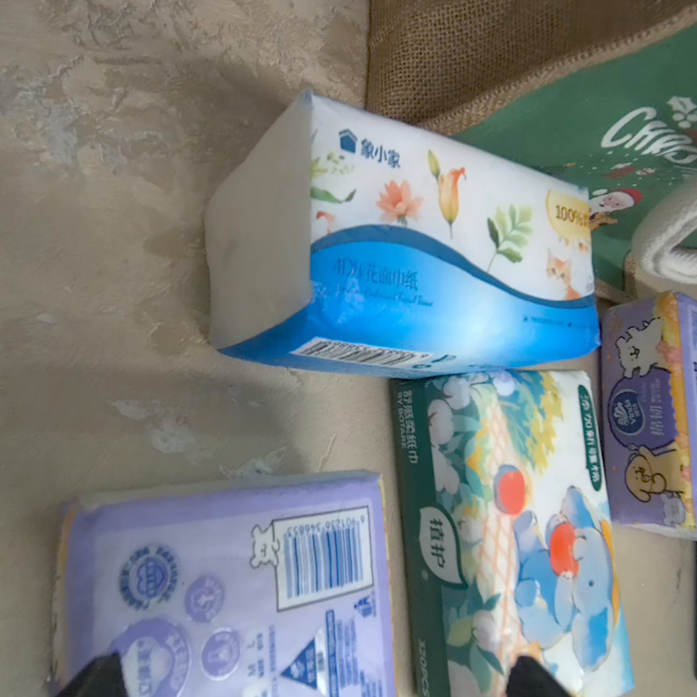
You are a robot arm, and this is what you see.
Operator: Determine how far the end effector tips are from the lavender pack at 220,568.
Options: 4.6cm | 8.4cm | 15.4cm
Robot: 4.6cm
